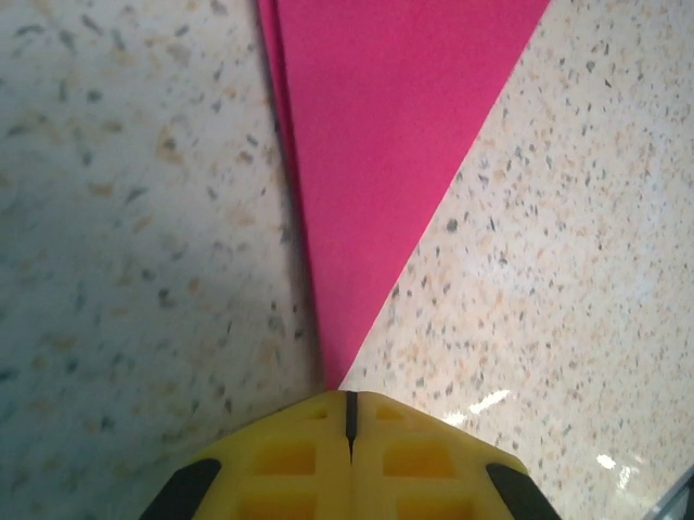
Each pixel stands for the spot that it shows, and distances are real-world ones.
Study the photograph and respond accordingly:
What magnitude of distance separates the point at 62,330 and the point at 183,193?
0.028 metres

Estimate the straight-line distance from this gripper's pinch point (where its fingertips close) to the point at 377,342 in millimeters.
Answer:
17

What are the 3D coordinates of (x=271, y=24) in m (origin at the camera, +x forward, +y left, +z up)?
(0.073, 0.013, 0.041)

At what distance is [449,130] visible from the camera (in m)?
0.100

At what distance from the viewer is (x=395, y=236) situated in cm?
9.6

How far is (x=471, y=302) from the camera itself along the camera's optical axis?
0.380ft

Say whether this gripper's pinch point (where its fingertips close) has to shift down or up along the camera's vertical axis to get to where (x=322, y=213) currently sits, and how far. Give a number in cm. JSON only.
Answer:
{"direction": "up", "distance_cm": 4.3}

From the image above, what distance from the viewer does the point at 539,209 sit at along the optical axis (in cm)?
12.5

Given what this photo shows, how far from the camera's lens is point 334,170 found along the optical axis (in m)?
0.084

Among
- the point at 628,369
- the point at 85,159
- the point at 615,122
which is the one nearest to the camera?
the point at 85,159

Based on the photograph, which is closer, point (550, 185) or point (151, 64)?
point (151, 64)

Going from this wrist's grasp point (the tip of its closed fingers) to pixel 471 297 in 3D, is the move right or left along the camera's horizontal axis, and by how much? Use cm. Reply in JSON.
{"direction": "right", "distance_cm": 3.3}

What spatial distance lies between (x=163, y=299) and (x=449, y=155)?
0.071m

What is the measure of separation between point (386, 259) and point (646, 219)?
0.131 m

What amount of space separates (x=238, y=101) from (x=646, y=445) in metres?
0.254

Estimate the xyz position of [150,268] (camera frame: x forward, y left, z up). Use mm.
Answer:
(70, 33, -1)

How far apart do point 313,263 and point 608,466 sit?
0.190 m

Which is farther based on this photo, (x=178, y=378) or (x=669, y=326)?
(x=669, y=326)

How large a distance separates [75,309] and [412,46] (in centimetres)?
8.1

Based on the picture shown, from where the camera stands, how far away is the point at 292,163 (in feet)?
0.262

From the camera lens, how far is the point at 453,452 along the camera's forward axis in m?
0.065

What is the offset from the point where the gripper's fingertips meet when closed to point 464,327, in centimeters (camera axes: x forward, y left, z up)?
(2.3, -3.1, 1.5)

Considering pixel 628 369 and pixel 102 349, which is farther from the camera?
pixel 628 369

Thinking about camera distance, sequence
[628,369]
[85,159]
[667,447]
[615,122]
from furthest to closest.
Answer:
[667,447]
[628,369]
[615,122]
[85,159]

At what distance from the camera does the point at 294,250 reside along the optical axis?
0.084 m

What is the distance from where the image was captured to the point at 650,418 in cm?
20.8

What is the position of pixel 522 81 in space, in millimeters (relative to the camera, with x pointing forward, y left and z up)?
(111, -46, 47)
